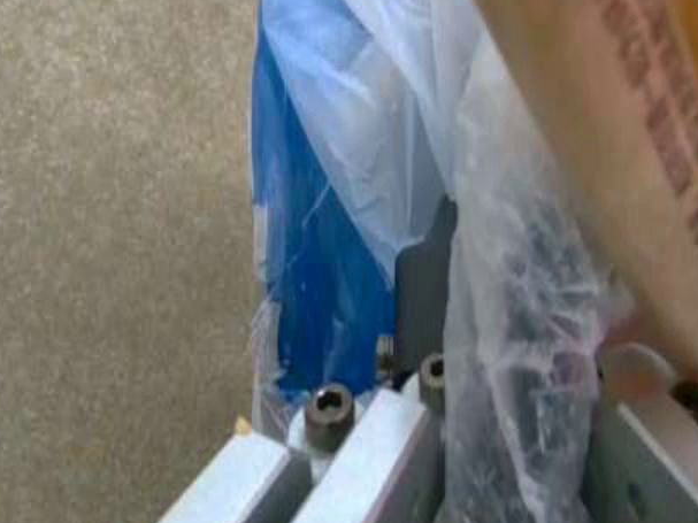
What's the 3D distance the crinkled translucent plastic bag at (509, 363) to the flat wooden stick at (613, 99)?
Just about 3.5 centimeters.
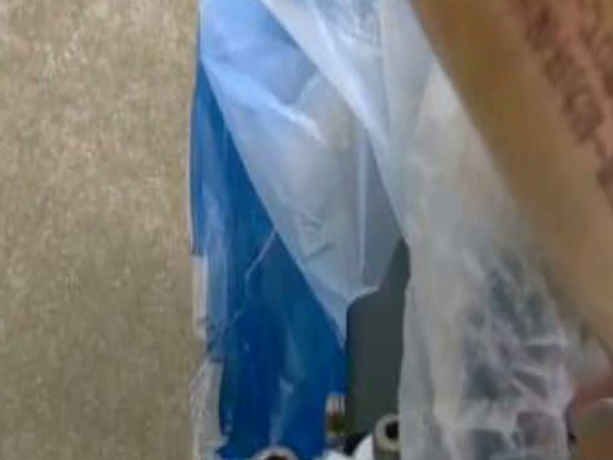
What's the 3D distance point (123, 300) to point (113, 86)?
Just about 12.6 centimeters.
